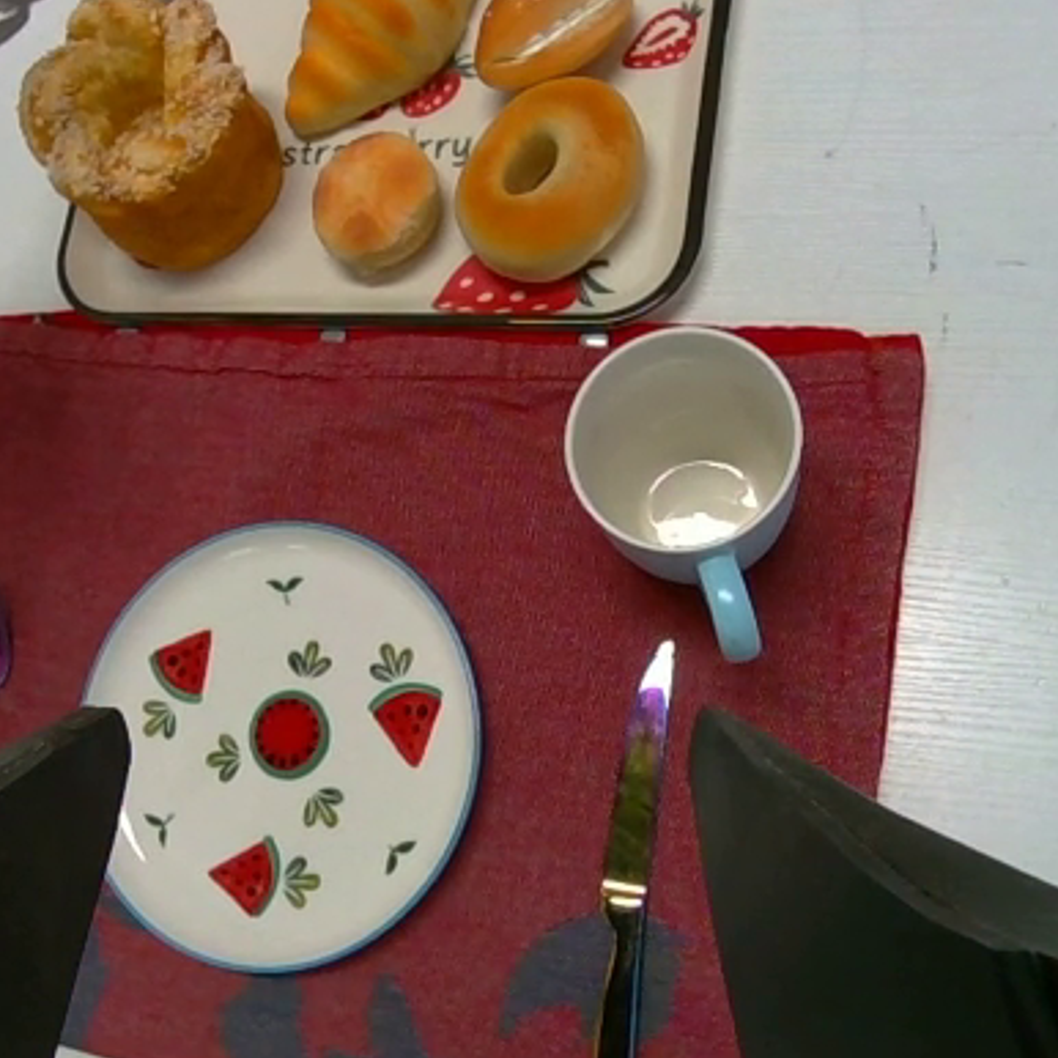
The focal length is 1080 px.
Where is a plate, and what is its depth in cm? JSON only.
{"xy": [289, 675], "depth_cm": 51.0}
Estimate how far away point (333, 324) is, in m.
0.539
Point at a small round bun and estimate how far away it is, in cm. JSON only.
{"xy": [379, 201], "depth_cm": 51.4}
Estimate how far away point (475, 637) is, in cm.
48.4
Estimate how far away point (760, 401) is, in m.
0.396
